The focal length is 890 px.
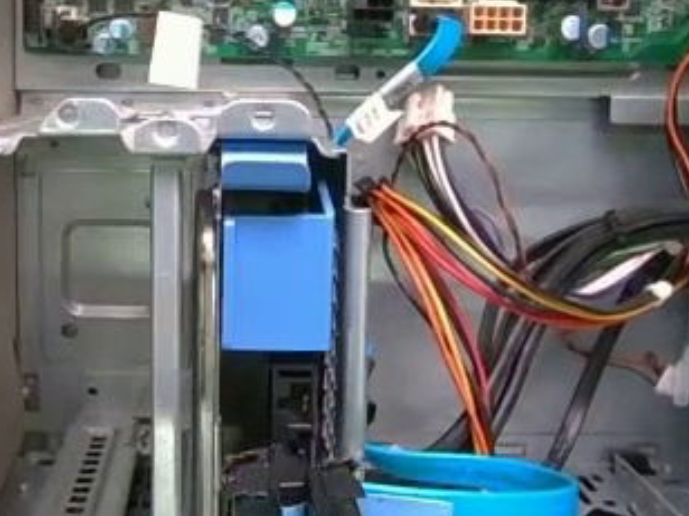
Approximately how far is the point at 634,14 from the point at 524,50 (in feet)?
0.129

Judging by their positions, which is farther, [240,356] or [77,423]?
[77,423]

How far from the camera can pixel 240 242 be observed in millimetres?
168

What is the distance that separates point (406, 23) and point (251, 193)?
156 mm

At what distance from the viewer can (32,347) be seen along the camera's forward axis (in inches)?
12.66

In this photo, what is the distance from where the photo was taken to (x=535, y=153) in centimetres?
33.0

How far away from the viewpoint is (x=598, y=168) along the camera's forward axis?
33.5cm

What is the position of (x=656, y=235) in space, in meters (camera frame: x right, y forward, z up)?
(0.092, 0.279, 0.007)

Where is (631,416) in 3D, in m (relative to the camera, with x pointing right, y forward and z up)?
(0.108, 0.361, -0.059)

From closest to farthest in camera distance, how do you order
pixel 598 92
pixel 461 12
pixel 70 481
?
pixel 70 481, pixel 461 12, pixel 598 92

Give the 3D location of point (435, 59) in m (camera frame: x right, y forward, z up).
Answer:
(0.026, 0.261, 0.059)

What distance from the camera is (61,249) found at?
0.318 m

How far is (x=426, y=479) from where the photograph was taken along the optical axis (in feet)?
0.791

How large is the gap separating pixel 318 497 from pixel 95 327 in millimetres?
195

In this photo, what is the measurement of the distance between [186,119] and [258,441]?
6.7 centimetres

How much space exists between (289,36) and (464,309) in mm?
109

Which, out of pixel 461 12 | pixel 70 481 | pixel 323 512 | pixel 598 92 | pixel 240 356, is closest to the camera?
pixel 323 512

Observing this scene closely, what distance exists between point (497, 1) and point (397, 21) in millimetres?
34

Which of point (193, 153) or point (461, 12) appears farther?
point (461, 12)

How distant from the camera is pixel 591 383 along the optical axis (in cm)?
33.7

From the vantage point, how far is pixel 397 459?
0.242m

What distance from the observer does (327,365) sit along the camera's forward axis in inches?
7.09
